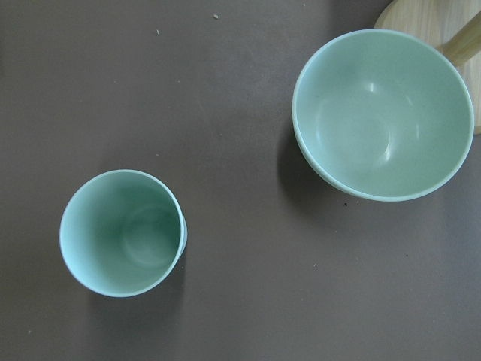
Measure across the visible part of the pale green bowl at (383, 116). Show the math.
Real span ≈ 13.3 cm
Opposite edges: (383, 30), (383, 200)
Apparent span = 200 - 30 = 170 px
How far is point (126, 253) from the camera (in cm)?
29.1
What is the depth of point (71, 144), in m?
0.309
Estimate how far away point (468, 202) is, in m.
0.303
